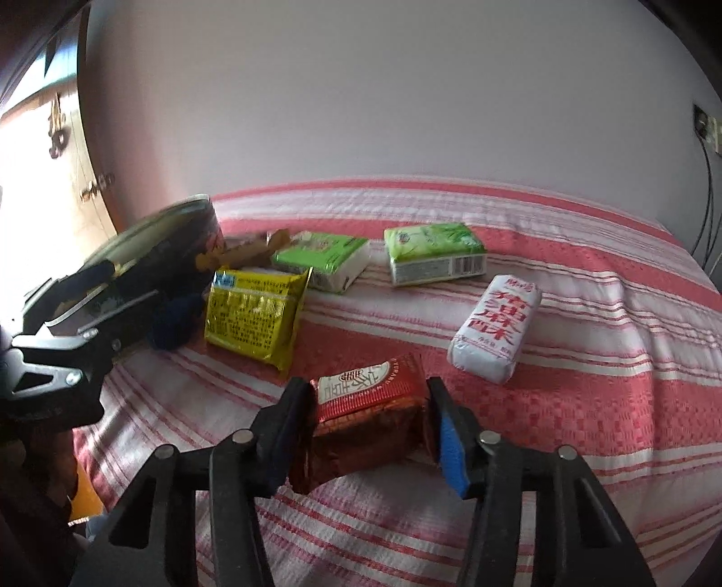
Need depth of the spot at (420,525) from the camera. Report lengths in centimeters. 8.4 centimeters
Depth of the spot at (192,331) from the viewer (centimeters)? 18.9 centimeters
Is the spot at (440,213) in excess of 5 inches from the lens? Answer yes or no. Yes
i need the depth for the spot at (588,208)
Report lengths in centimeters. 29.8 centimeters
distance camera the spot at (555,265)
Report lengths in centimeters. 19.9 centimeters
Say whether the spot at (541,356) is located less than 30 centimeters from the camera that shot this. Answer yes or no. Yes
